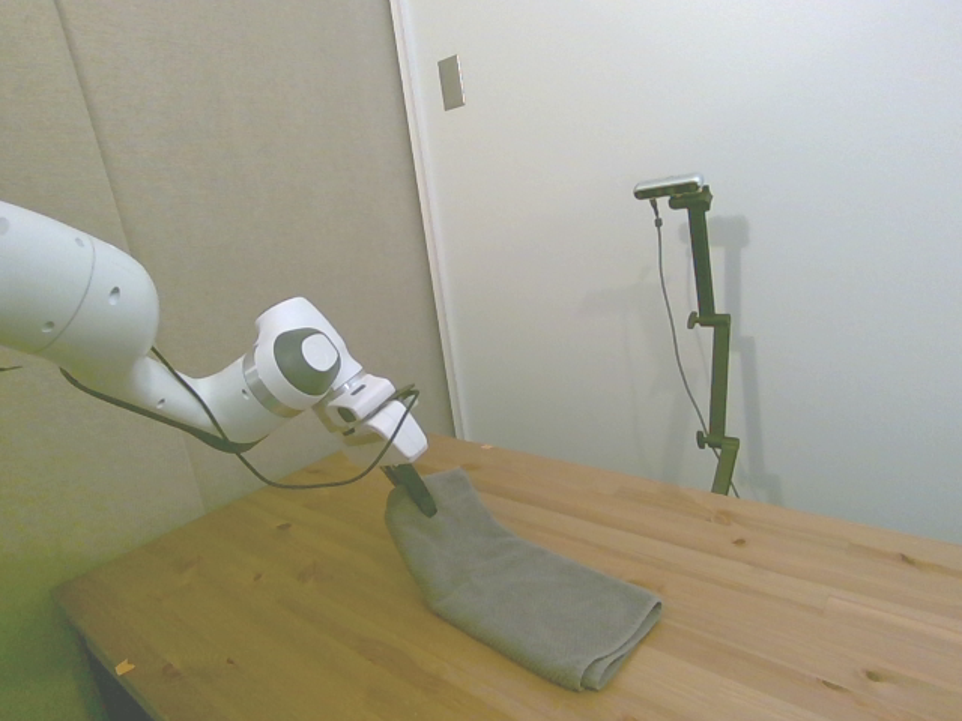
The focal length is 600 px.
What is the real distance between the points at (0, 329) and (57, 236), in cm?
8.0
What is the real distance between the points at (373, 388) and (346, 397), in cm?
3.9
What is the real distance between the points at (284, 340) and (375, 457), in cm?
22.1
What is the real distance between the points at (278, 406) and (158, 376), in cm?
12.6
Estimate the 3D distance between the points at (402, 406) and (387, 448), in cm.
6.2
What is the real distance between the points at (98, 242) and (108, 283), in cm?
4.1
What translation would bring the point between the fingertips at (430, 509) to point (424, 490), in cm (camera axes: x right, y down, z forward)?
-0.7, -3.0, -1.4
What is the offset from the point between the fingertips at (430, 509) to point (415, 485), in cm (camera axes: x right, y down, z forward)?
-1.9, -3.8, -2.2
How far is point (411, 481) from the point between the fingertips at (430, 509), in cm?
5.8
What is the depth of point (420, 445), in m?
0.737
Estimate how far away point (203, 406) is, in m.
0.680
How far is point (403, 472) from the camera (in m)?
0.804
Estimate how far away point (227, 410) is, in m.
0.680
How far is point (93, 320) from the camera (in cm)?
47.7
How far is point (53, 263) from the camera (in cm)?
44.7
